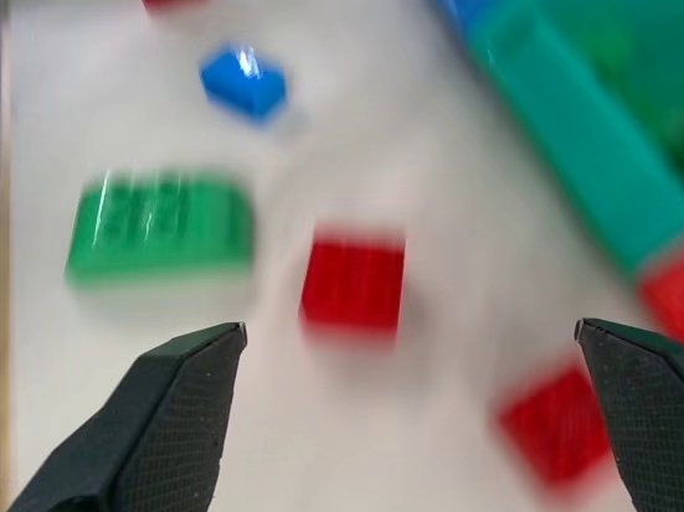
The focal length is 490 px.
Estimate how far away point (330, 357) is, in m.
0.168
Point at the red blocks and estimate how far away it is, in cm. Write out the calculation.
Pixel: (353, 284)
Edges: (348, 332), (357, 233)
Span in pixels = √((357 - 348)² + (332 - 233)²) = 99 px
Physical span ≈ 3.5 cm
Distance from the camera = focal length · physical span / span in pixels = 490 · 3.5 / 99 = 17.3 cm
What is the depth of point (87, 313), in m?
0.173
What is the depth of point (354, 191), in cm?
20.3
